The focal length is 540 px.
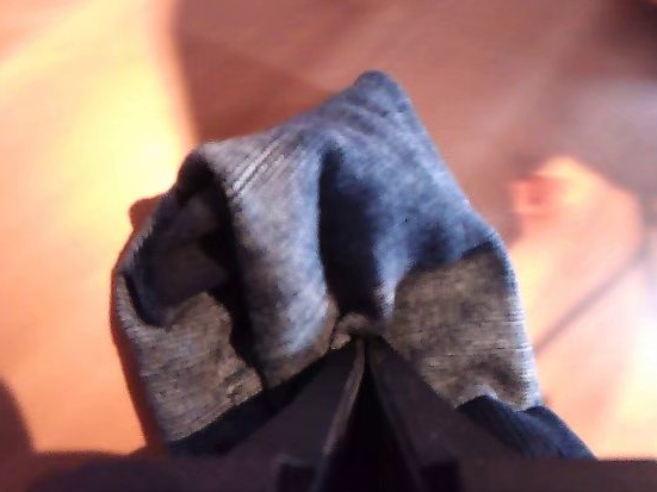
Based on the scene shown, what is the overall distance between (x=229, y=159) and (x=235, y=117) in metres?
0.043

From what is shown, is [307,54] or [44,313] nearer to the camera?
[44,313]

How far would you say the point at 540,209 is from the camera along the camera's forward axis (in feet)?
0.549

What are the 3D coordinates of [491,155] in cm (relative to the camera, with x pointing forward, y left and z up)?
(16.2, -5.0, 2.8)

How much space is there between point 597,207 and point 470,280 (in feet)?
0.272

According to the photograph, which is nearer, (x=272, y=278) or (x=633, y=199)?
(x=272, y=278)

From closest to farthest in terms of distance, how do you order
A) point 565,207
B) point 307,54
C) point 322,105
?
point 322,105 → point 307,54 → point 565,207

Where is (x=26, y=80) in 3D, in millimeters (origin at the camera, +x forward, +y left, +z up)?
(115, 62, 34)

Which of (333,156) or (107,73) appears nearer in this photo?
(333,156)

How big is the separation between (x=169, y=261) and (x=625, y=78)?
17.3cm

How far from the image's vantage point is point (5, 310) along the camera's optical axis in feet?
0.360

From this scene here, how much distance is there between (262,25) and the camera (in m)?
0.137

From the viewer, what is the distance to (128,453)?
0.379 ft

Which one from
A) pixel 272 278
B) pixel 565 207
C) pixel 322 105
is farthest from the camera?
pixel 565 207

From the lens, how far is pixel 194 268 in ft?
0.337

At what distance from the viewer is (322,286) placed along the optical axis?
0.109 m

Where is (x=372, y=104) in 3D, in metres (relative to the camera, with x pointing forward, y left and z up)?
(0.117, -0.010, 0.031)

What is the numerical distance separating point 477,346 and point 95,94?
0.101 metres

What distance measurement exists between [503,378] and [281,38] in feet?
0.326

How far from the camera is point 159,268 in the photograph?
10.3 cm

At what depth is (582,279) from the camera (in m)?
0.171

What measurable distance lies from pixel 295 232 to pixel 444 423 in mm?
41

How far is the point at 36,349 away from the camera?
111 millimetres
